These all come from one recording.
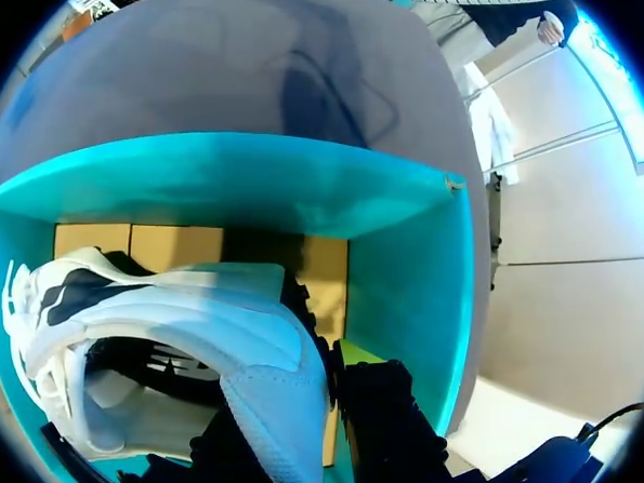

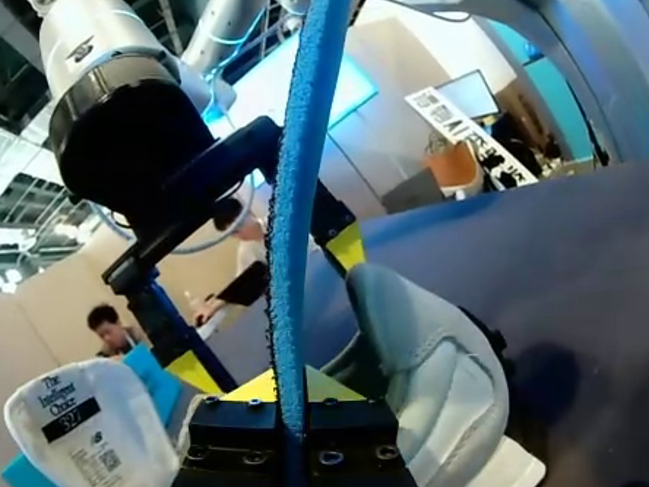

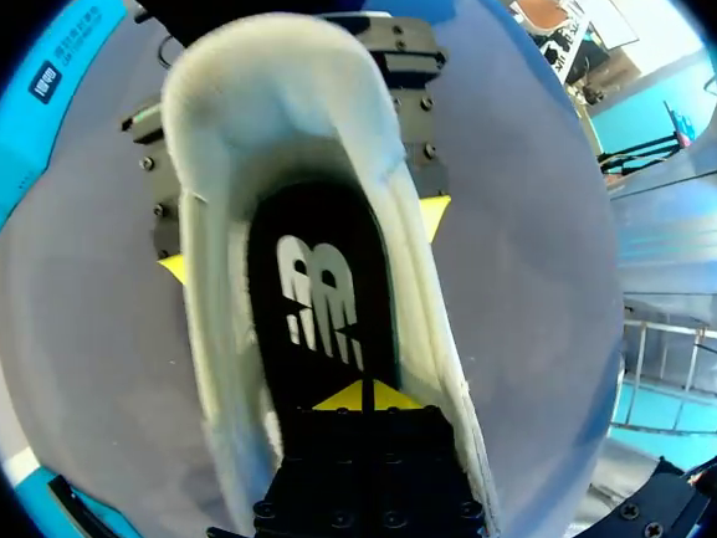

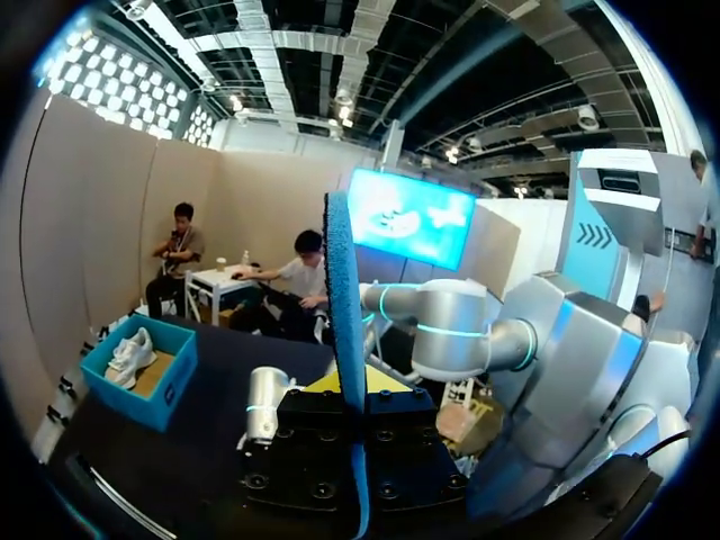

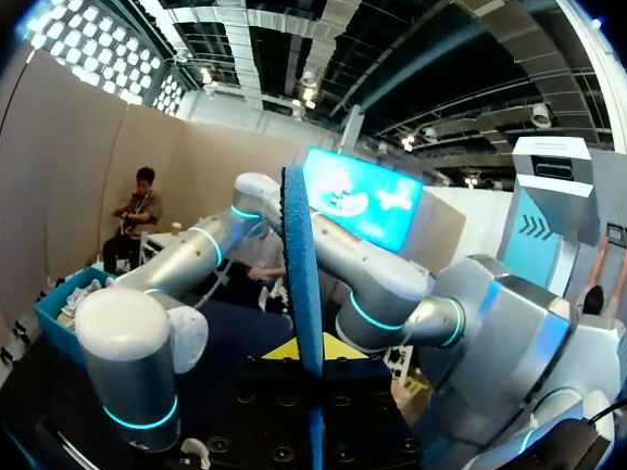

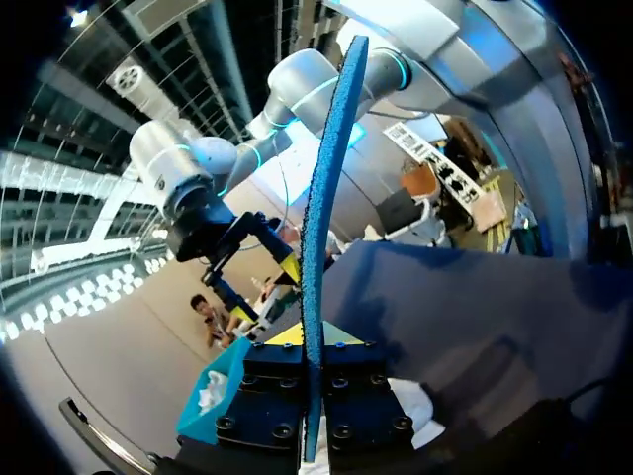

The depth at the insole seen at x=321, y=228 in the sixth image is 2.8 in.
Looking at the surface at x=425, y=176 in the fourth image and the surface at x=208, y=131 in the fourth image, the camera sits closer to the surface at x=208, y=131 in the fourth image.
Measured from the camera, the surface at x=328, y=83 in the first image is 9.3 in away.
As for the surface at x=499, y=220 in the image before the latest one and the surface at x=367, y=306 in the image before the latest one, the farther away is the surface at x=499, y=220 in the image before the latest one.
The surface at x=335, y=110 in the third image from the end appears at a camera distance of 206.0 in.
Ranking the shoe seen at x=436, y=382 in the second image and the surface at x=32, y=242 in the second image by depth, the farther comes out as the surface at x=32, y=242 in the second image.
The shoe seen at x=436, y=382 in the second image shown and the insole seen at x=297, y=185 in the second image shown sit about 2.7 in from each other.
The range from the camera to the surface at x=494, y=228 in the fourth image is 92.8 in.
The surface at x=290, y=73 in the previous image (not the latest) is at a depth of 185.4 in.
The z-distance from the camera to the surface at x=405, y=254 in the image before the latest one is 92.5 in.
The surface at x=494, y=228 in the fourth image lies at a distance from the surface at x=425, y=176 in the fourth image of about 213.5 in.
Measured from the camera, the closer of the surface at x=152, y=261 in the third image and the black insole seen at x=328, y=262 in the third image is the black insole seen at x=328, y=262 in the third image.
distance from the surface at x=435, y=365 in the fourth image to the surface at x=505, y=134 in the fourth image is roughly 230.7 in
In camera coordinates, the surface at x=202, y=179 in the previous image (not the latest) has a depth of 89.2 in.
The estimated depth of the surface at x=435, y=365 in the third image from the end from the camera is 14.7 in.
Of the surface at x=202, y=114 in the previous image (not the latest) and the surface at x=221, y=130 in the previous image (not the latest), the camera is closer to the surface at x=221, y=130 in the previous image (not the latest).
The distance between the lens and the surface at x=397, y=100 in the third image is 3.3 in.
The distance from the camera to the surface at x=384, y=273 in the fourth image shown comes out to 88.5 in.
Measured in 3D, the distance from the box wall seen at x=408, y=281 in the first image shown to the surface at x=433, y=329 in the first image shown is 1.2 in.
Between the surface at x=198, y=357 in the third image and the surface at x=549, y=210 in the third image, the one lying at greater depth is the surface at x=549, y=210 in the third image.
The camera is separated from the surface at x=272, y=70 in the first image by 8.7 in.
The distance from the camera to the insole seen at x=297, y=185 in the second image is 2.7 in.
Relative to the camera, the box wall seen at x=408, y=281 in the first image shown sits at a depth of 4.6 in.
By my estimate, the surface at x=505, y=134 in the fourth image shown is 154.8 in from the camera.
